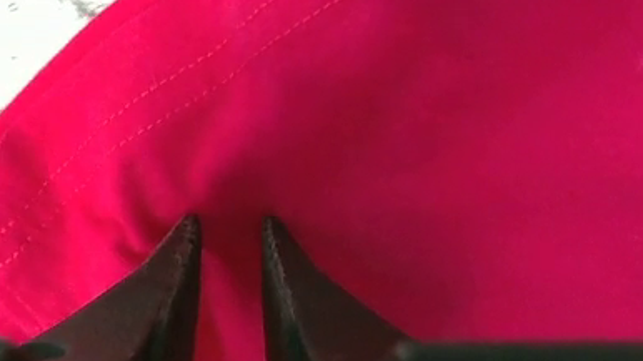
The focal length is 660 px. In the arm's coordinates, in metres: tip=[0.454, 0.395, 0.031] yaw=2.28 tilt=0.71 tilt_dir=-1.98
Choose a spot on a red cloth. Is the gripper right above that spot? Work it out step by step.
Red cloth: at (470, 54)
Going straight down, the gripper lands at: (229, 227)
Offset right in the image ~ 0.048 m
Offset up in the image ~ 0.042 m
Image right, in the arm's axes = (cos(yaw), sin(yaw)) = (cos(2.28), sin(2.28)) = (-0.651, 0.759)
Image up, in the arm's axes = (-sin(yaw), cos(yaw)) = (-0.759, -0.651)
Move = offset right * image right + offset up * image up = 0.048 * (-0.651, 0.759) + 0.042 * (-0.759, -0.651) = (-0.063, 0.009) m
New position = tip + move = (0.454, 0.395) + (-0.063, 0.009) = (0.391, 0.404) m
Length of the move = sqrt((-0.063)**2 + 0.009**2) = 0.064 m
Lined up (within 0.02 m)? 0.064 >= 0.02, so no
